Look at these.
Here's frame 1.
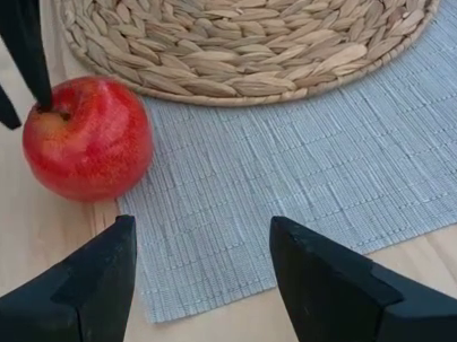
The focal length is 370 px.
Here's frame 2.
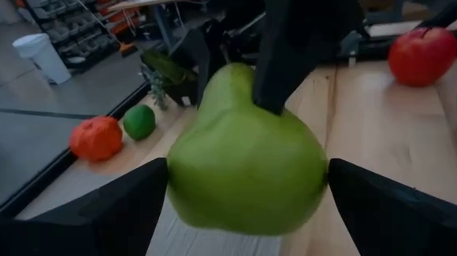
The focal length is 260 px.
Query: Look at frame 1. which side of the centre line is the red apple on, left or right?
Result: Left
